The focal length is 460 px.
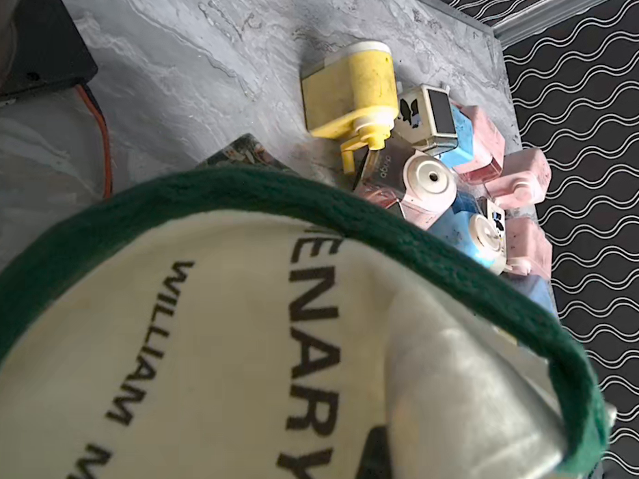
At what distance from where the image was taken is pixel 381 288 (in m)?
0.11

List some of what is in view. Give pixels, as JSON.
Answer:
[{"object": "green strap", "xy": [218, 186]}]

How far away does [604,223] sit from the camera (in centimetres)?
72.5

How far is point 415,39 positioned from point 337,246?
54.1 centimetres

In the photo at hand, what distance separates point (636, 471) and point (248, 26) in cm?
86.7

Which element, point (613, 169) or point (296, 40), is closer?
point (296, 40)

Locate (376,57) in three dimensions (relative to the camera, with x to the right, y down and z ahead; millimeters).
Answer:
(50, -146, 381)

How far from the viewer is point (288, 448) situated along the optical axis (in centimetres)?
10.6

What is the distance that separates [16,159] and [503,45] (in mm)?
821

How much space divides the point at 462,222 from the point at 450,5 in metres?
0.39

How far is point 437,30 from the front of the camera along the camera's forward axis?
2.091 feet

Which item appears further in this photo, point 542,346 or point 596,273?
point 596,273

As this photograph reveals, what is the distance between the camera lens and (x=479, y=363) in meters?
0.09

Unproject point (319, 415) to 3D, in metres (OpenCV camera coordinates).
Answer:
(0.001, 0.036, 0.106)

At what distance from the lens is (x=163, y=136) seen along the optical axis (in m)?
0.34

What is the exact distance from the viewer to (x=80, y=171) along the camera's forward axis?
0.30 metres

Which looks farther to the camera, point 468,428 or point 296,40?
point 296,40

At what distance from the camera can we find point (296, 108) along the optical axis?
42.2 cm
